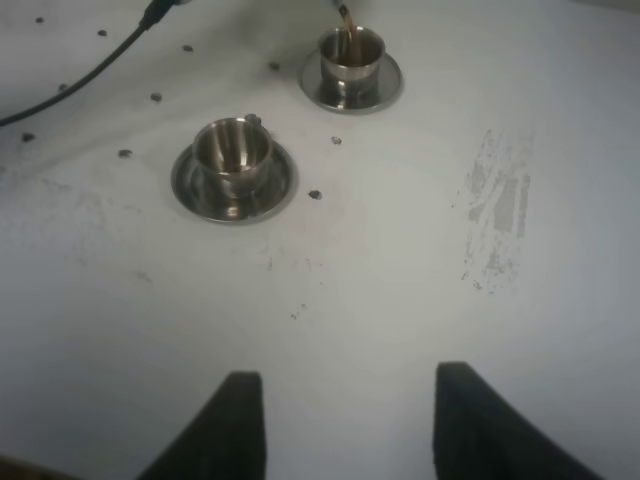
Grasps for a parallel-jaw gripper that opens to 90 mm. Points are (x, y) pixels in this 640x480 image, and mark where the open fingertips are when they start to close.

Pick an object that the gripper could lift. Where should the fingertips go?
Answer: [[87, 61], [120, 88]]

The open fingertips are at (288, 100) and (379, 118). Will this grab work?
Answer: No

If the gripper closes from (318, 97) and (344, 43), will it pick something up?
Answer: Yes

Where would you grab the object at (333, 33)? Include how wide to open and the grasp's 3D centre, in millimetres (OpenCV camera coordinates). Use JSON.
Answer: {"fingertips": [[305, 71], [393, 76]], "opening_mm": 79, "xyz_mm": [24, -150, 548]}

